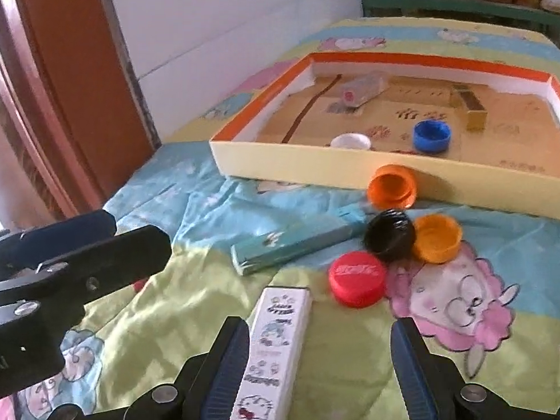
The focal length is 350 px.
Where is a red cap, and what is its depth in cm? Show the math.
Position in the image: (358, 280)
Opposite edges: (327, 279), (386, 279)
Apparent span = 386 − 327 = 59 px
Real span ≈ 3.0 cm
Depth = focal length × real span ÷ apparent span = 350 × 3.0 ÷ 59 = 17.8 cm
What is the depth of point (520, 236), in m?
0.194
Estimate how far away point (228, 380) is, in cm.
9.3
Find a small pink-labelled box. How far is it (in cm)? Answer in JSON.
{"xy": [361, 89], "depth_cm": 31.3}
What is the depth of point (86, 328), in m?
0.181
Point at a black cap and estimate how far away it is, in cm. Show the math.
Position in the image: (389, 235)
Opposite edges: (363, 244), (414, 229)
Apparent span = √((414 − 363)² + (244 − 229)²) = 53 px
Real span ≈ 3.0 cm
Depth = focal length × real span ÷ apparent span = 350 × 3.0 ÷ 53 = 19.8 cm
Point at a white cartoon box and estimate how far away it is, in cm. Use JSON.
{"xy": [272, 357], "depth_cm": 15.2}
